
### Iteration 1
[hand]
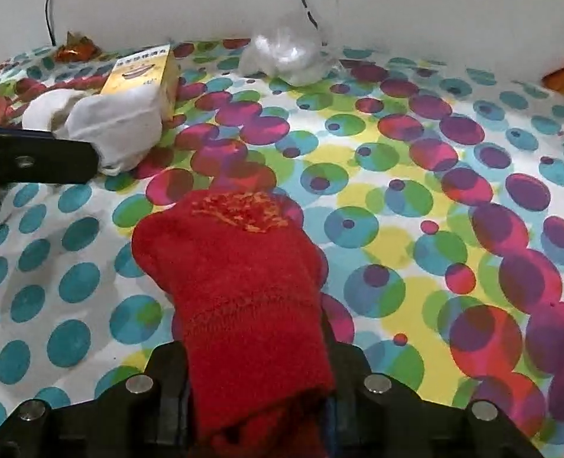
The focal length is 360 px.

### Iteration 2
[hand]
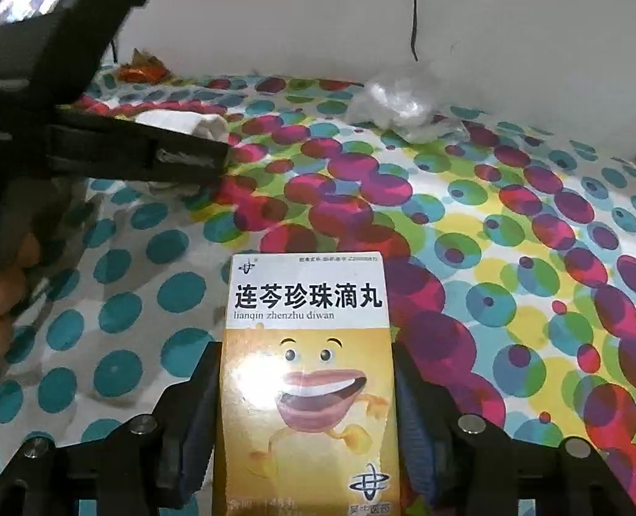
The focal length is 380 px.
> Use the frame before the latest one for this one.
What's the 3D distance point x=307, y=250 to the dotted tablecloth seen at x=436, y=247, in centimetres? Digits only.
6.9
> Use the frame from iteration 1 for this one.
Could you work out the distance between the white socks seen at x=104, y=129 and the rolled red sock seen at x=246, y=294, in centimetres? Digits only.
14.5
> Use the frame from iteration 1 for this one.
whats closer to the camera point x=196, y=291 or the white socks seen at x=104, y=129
point x=196, y=291
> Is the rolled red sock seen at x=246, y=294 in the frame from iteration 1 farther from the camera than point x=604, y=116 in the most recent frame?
no
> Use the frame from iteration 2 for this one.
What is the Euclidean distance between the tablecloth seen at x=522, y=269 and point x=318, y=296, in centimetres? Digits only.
11.8
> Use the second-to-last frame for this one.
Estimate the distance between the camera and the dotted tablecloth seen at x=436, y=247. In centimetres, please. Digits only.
15.1
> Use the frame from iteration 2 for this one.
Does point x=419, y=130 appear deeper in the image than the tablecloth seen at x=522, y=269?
yes
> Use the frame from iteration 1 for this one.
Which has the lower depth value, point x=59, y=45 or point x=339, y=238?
point x=339, y=238
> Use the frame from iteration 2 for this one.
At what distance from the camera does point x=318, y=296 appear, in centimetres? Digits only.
11.1
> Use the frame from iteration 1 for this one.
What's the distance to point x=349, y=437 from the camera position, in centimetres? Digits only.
6.7
